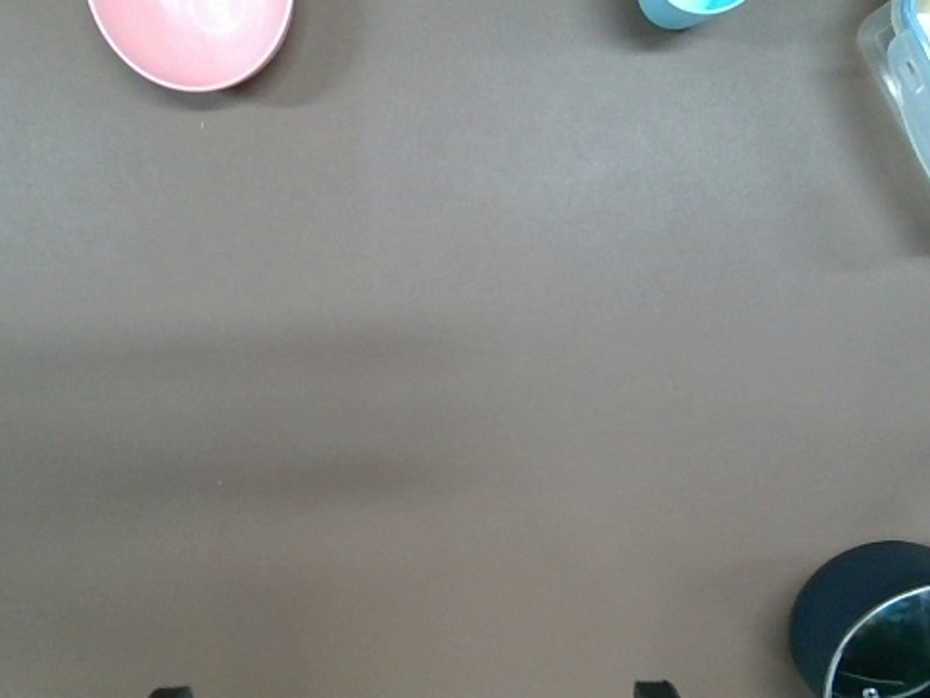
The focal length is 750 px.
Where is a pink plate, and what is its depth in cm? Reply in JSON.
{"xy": [196, 24], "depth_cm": 52.6}
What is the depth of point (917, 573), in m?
0.557
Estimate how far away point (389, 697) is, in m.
0.662
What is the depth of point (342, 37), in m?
0.532
